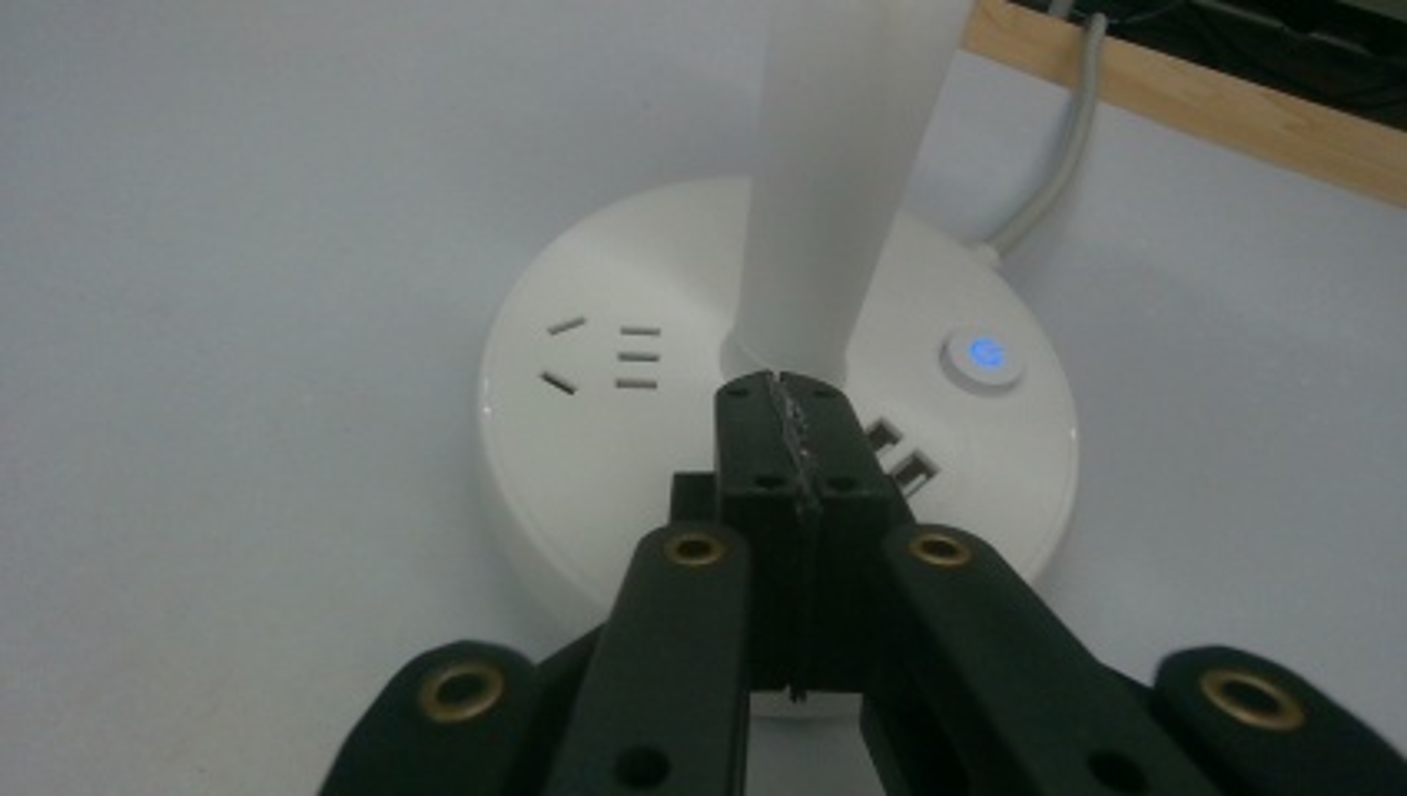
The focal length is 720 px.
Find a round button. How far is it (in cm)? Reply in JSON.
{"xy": [980, 356], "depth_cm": 14.3}
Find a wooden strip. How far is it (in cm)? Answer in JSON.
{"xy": [1285, 131], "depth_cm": 29.9}
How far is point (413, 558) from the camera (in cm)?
14.3
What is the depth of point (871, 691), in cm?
7.6
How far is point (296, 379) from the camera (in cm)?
16.5
